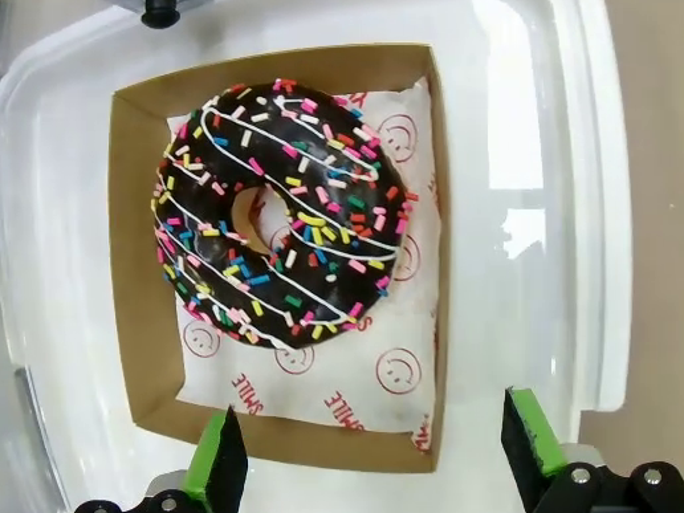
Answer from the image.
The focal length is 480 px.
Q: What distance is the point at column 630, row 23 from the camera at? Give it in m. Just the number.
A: 0.147
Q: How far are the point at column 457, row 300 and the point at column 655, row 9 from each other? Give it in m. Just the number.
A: 0.143
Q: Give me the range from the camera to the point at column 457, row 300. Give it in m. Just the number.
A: 0.173
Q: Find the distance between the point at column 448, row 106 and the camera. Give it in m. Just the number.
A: 0.165
